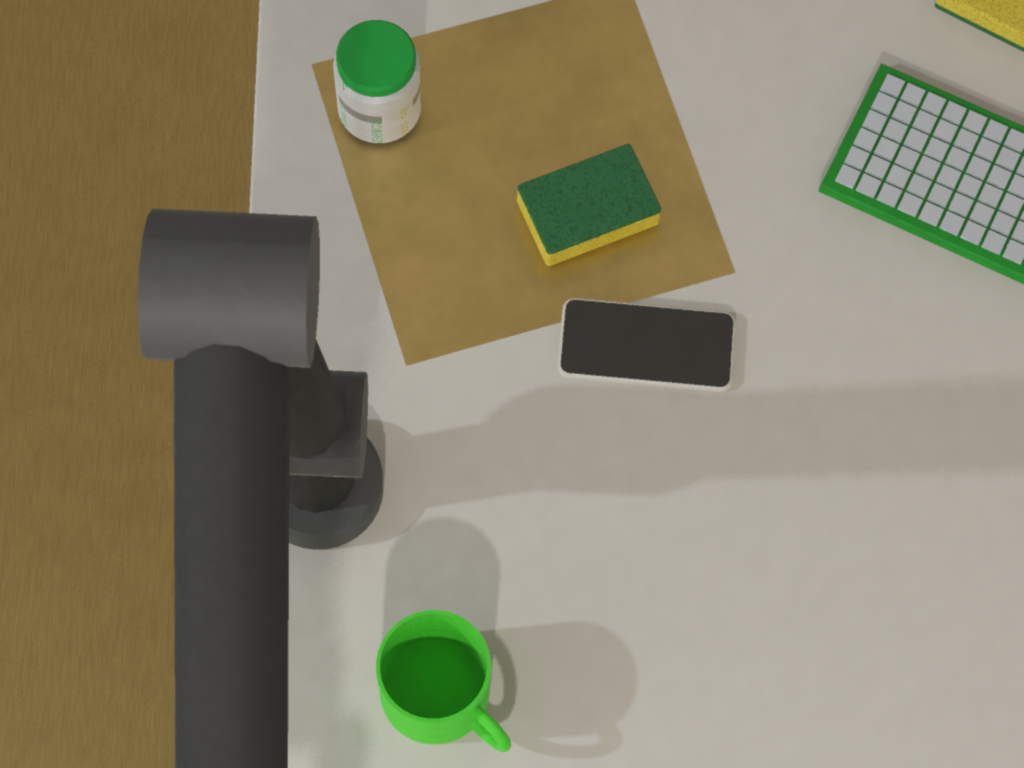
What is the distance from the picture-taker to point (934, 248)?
1965 mm

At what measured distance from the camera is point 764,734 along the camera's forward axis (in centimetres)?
182.2

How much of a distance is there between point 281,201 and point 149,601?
0.78 meters

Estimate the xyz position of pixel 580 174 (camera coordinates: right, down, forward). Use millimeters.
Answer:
(57, -174, 1947)

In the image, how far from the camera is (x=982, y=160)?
6.478 ft

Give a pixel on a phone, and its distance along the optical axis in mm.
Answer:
(647, 345), 1921 mm

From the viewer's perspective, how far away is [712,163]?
78.25 inches

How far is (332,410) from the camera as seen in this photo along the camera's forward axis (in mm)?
1592

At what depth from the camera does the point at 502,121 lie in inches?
78.61

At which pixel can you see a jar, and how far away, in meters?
(377, 81), 1.897 meters

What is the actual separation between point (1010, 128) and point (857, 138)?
132 mm

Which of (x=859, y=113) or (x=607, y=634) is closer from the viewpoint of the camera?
(x=607, y=634)

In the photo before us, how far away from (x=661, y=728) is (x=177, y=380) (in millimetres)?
728

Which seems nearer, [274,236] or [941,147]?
[274,236]

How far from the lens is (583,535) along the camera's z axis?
6.148 feet

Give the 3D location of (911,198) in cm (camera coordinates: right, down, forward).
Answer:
(33.4, -15.5, 196.1)

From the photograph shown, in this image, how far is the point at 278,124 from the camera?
199.2 centimetres

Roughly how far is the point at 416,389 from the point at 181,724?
701 mm
